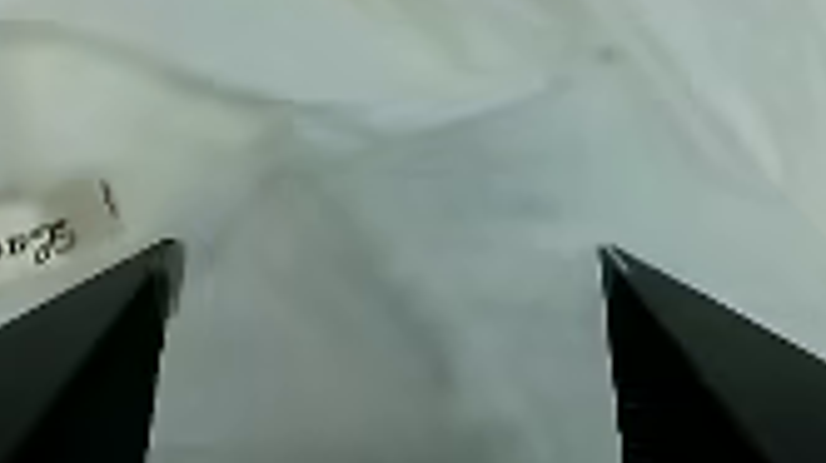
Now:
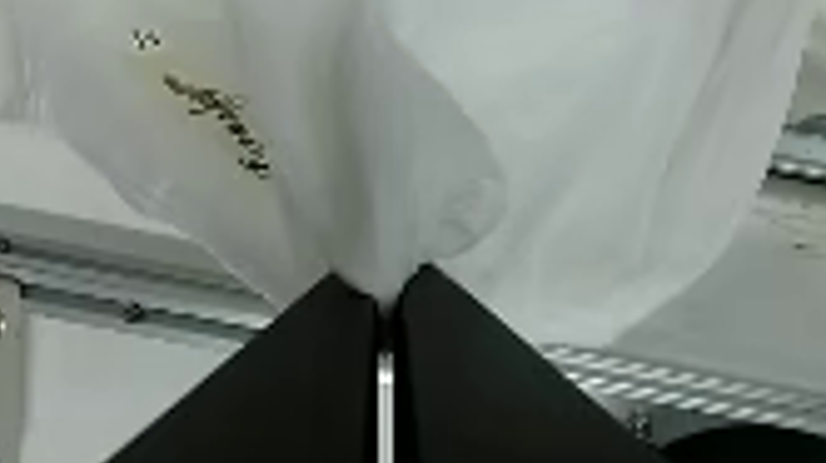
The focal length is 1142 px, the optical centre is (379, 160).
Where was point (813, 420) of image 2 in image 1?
out of view
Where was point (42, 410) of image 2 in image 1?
out of view
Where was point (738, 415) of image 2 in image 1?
out of view
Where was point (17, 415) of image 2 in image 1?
out of view
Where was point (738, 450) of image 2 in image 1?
out of view
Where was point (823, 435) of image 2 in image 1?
out of view
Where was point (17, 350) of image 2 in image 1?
out of view
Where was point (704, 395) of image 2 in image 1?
out of view
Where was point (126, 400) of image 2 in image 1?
out of view
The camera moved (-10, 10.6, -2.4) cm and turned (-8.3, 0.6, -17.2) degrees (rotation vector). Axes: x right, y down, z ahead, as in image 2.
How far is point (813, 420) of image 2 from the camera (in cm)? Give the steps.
Same point in image 1: out of view, so can't triangulate
Depth by eye ≈ 40.8 cm
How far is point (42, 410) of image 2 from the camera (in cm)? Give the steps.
Same point in image 1: out of view, so can't triangulate
Depth by eye ≈ 45.1 cm
